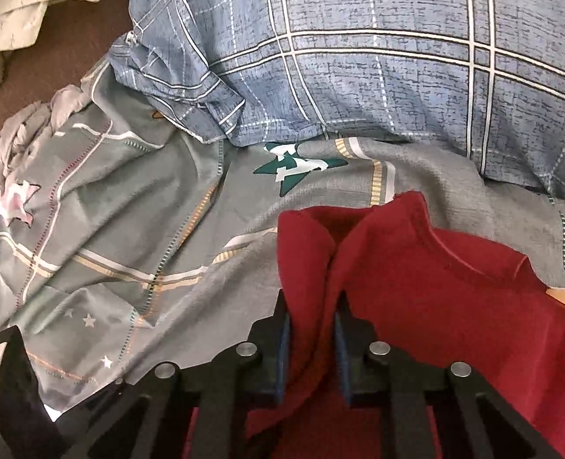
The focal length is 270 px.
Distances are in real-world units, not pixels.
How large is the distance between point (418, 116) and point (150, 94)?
0.962ft

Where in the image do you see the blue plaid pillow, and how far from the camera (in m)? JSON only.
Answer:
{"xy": [391, 37], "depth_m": 0.136}

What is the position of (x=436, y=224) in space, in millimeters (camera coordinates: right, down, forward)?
(97, -3, 151)

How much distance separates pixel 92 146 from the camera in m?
0.247

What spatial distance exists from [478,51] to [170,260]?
0.313 meters

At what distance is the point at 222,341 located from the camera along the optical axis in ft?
0.590

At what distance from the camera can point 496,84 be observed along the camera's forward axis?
11.1 cm

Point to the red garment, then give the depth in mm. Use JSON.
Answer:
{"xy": [457, 286], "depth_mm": 116}

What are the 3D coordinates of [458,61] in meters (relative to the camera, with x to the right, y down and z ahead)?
(0.110, -0.109, 0.119)

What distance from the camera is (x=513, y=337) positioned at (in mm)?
89

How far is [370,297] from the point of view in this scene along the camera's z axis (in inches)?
4.96

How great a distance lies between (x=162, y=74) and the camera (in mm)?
259

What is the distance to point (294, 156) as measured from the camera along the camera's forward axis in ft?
0.772

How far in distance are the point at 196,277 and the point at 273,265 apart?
0.246 ft

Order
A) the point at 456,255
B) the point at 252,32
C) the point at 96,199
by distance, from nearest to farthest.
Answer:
the point at 456,255
the point at 252,32
the point at 96,199

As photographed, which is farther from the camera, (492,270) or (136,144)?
(136,144)

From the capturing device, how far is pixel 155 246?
271mm

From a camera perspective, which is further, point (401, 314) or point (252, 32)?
point (252, 32)

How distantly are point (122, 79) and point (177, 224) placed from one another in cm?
21.0
